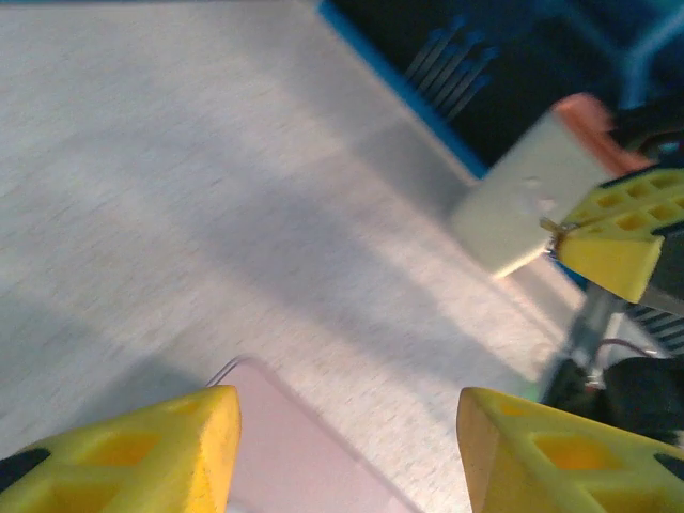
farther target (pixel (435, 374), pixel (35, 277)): Pixel (435, 374).
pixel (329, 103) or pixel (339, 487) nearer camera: Pixel (339, 487).
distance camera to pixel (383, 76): 730 millimeters.
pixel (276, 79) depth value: 578 millimeters.
